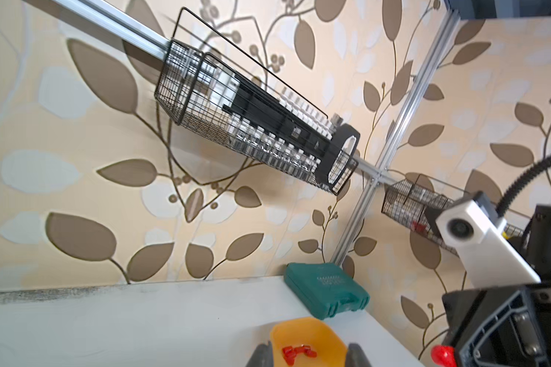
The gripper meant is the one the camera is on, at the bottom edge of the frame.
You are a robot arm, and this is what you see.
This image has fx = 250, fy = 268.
the red cap at pixel 442,353 lateral side relative to the gripper = right
